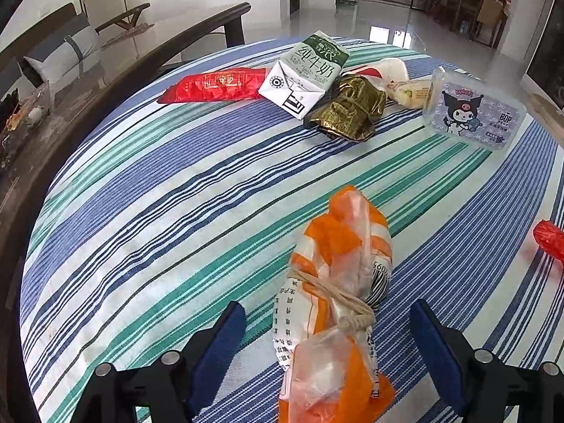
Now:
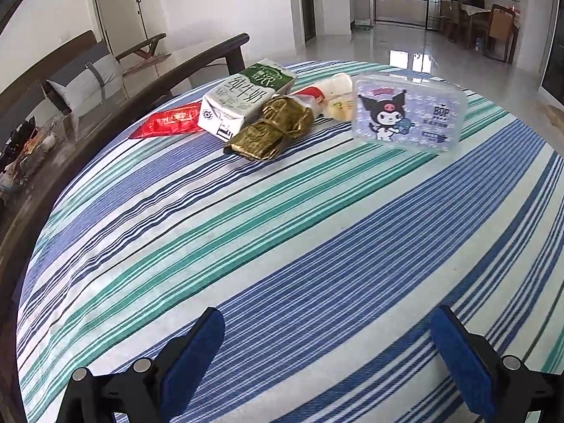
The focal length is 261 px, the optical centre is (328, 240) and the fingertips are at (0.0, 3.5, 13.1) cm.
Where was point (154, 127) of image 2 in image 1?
[191, 91]
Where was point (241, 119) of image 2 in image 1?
[320, 93]
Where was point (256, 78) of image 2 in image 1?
[319, 50]
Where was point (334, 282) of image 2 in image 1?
[450, 272]
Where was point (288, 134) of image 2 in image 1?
[370, 115]
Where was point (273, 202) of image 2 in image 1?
[378, 186]
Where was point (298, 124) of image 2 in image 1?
[377, 106]
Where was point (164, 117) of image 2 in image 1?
[204, 80]
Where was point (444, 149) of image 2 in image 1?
[499, 148]
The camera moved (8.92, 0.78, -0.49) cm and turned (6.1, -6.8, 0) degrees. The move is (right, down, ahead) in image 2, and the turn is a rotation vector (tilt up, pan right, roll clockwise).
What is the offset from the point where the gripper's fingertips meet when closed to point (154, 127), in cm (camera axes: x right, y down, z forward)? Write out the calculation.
Match in image 1: (191, 91)
Lens distortion: too large to triangulate
Estimated depth ≈ 21.8 cm
Right of the camera ≈ -19.0 cm
Down from the camera ≈ -12.4 cm
Offset = (right, down, depth) − fingertips = (-19.0, -12.4, 21.8) − (0.0, 3.5, 13.1) = (-19.0, -15.9, 8.7) cm
Is that point where the fingertips would close? no
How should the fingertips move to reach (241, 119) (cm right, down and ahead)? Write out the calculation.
Match in image 1: (320, 93)
Lens distortion: too large to triangulate
Estimated depth ≈ 19.4 cm
Right of the camera ≈ -7.4 cm
Down from the camera ≈ -10.2 cm
Offset = (right, down, depth) − fingertips = (-7.4, -10.2, 19.4) − (0.0, 3.5, 13.1) = (-7.4, -13.7, 6.3) cm
Is that point where the fingertips would close? no
